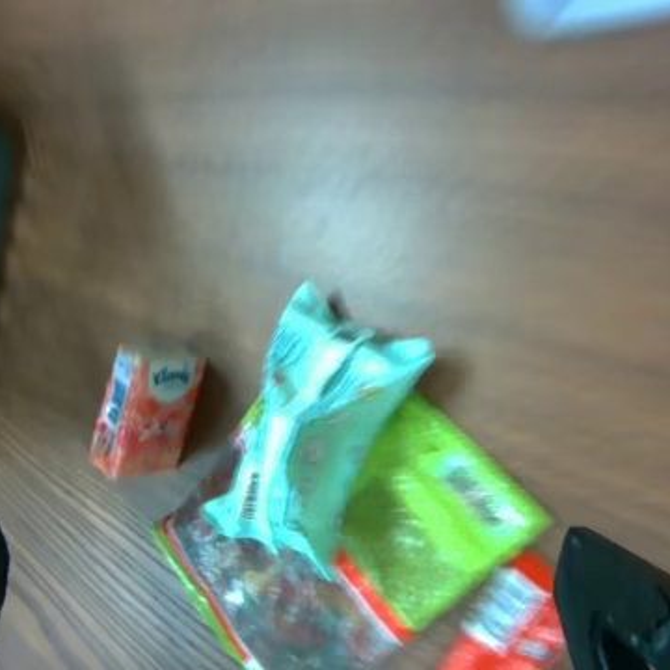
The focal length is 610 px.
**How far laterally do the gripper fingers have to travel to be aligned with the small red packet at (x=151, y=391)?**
0.073 metres left

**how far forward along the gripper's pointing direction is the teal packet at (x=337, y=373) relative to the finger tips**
Around 0.168 metres

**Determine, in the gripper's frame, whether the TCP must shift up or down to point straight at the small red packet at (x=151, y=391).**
Down

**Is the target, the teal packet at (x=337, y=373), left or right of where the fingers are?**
Right

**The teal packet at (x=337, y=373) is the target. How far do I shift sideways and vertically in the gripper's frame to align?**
0.024 metres right, 0.058 metres down

